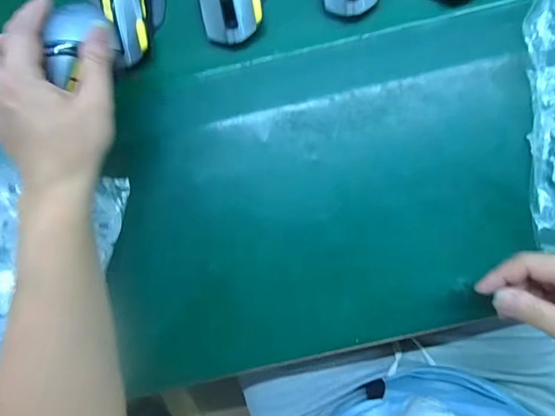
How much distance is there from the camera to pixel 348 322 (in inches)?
15.56

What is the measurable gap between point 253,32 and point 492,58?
24.3 cm

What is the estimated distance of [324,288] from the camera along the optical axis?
0.404 m

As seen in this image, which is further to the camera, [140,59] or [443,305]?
[140,59]

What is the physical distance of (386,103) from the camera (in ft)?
1.316

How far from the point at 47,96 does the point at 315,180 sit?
238 millimetres

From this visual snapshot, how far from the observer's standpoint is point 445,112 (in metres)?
0.397

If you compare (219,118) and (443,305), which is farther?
(219,118)

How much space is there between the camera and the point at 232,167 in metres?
0.413

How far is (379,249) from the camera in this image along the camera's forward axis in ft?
1.306

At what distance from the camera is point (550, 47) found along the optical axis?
36.7 cm

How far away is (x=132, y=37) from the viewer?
0.415m

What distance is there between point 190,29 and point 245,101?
105mm

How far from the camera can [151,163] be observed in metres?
0.417

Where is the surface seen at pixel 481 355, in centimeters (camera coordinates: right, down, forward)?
(25.3, 18.2, 48.9)

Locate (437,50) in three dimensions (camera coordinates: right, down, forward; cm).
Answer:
(16.6, -16.2, 40.8)

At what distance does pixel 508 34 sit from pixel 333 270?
296 millimetres

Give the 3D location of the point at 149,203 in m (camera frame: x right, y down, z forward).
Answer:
(-0.126, -0.005, 0.414)

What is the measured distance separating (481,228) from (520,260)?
0.073m

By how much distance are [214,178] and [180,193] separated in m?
0.037
